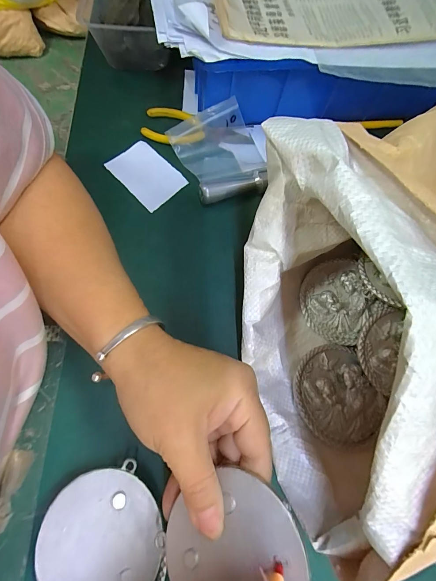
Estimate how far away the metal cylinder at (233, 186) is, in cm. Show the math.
Edges: (199, 195), (267, 180)
Physical size ≈ 7.0 cm
Size in the image = sqrt((267 - 199)^2 + (195 - 180)^2) = 70 px
Focal length ≈ 310 px
Depth = focal length * physical size / size in the image = 310 * 7.0 / 70 = 31.0 cm
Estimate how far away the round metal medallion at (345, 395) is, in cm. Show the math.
Edges: (308, 353), (365, 441)
Physical size ≈ 8.2 cm
Size in the image = sqrt((365 - 308)^2 + (441 - 353)^2) = 105 px
Depth = focal length * physical size / size in the image = 310 * 8.2 / 105 = 24.2 cm
